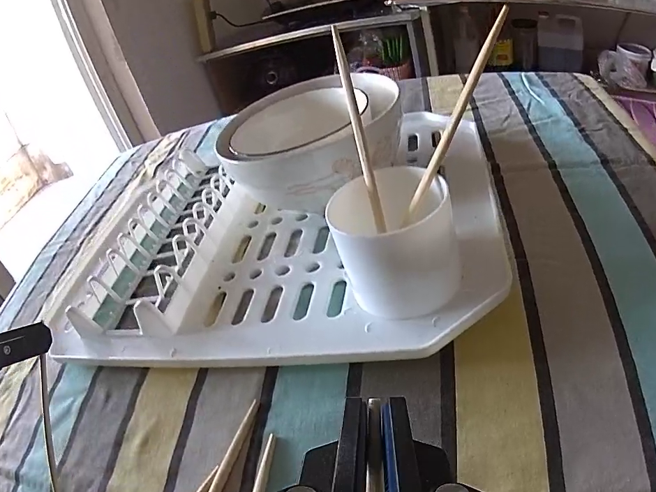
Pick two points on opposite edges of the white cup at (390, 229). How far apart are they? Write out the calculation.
Actual size ≈ 8.8 cm
Endpoints: (380, 170), (407, 317)
Apparent size = sqrt((407 - 380)^2 + (317 - 170)^2) = 149 px
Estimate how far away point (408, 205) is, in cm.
24.1
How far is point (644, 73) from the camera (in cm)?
106.9
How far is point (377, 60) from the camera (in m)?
1.112
